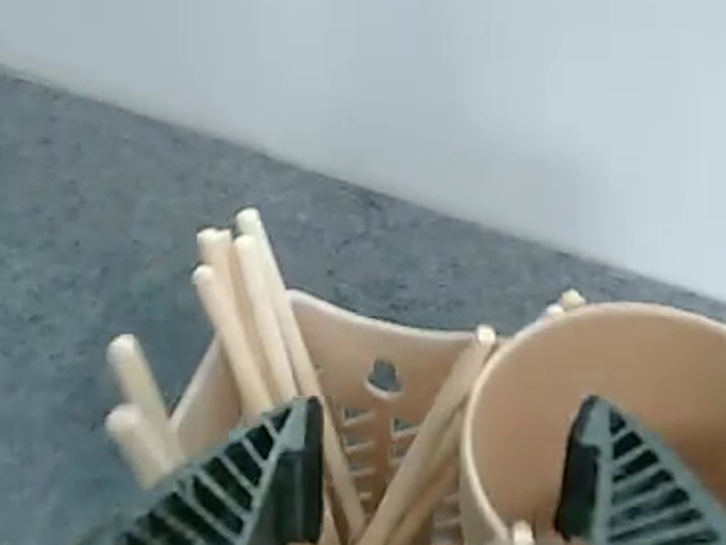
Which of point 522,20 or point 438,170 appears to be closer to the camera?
point 522,20

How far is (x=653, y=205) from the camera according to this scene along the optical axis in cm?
43.6

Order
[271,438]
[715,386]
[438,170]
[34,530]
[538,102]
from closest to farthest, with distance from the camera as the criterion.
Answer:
[271,438] < [715,386] < [34,530] < [538,102] < [438,170]

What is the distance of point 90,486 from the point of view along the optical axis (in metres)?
0.382

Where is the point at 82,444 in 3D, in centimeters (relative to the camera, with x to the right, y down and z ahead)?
(-12.2, 7.5, 39.6)

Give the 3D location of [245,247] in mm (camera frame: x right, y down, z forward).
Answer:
(-29, -6, 220)

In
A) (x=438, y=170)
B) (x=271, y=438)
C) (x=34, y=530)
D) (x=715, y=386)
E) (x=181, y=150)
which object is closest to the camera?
(x=271, y=438)

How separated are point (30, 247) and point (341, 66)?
0.622 feet

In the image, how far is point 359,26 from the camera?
1.457ft

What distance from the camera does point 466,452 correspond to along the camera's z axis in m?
0.180

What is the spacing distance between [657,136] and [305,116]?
194 millimetres

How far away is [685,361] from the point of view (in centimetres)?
20.7

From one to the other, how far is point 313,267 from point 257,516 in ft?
1.203

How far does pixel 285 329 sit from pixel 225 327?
2.1cm

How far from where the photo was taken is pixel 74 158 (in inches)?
20.80

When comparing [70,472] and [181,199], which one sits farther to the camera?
[181,199]

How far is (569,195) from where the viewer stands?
0.455 metres

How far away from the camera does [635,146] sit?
1.371 ft

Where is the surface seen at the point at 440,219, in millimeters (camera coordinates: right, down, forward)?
(43, -29, 494)

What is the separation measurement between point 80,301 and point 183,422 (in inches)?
10.15

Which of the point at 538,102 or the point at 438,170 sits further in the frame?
the point at 438,170

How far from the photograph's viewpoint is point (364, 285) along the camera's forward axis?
18.12 inches

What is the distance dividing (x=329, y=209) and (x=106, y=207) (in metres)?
0.123
